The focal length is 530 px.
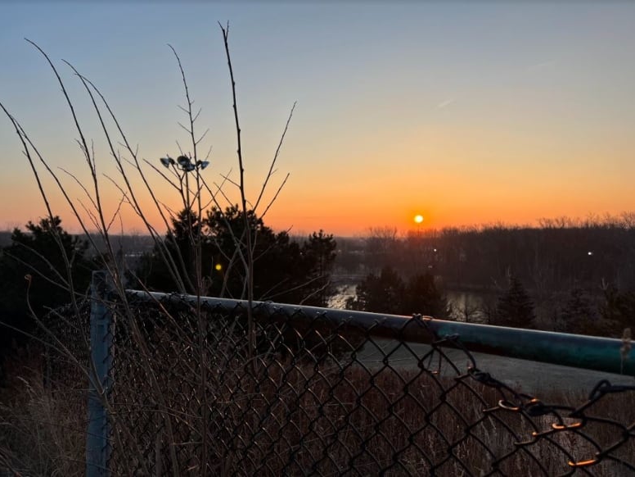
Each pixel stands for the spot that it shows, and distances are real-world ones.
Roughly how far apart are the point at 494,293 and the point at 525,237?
1213 cm

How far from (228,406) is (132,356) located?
1.90 ft

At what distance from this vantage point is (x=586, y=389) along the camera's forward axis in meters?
8.43

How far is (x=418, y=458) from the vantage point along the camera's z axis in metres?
4.14

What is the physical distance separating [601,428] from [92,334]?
4472mm

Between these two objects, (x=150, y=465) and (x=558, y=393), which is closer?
(x=150, y=465)

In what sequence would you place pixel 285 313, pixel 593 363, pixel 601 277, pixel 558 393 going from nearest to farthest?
pixel 593 363 → pixel 285 313 → pixel 558 393 → pixel 601 277

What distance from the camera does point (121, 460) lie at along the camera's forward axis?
2271 millimetres

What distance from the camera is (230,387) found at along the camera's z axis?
99.0 inches

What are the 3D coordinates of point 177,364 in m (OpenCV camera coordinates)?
(-0.62, 0.56, 2.35)

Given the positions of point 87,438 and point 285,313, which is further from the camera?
point 87,438

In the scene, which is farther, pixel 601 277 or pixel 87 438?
pixel 601 277

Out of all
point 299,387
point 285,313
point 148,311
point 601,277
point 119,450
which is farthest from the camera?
point 601,277

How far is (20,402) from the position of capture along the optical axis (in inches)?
281

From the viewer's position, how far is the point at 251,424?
263 cm

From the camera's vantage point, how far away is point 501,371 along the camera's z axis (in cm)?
1129

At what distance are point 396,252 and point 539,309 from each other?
33.8m

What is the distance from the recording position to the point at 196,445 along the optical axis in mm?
2230

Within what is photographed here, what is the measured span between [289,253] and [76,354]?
791cm

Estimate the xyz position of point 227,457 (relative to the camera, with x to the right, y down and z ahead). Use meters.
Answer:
(-0.34, 0.83, 2.02)

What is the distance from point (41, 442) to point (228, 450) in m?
2.21

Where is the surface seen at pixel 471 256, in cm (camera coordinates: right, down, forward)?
(1895, 217, 6525)

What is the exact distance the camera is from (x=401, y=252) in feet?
238
